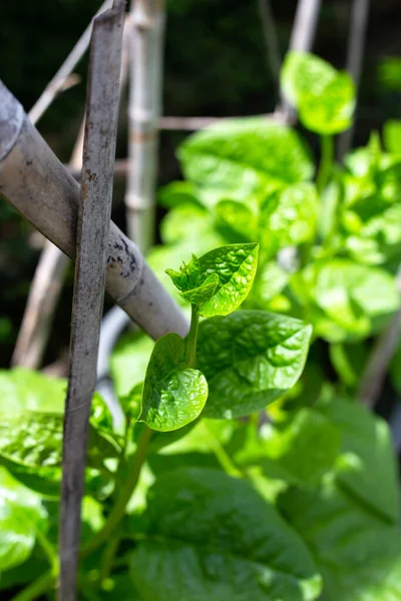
Camera-to-green leaf @ column 218, row 544 range? Answer: 68.7 cm.
Camera-to-plant stem @ column 121, row 498 range? Answer: 64.5 cm.
Camera-to-glossy leaf @ column 244, row 159 range? Answer: 94.4 cm.
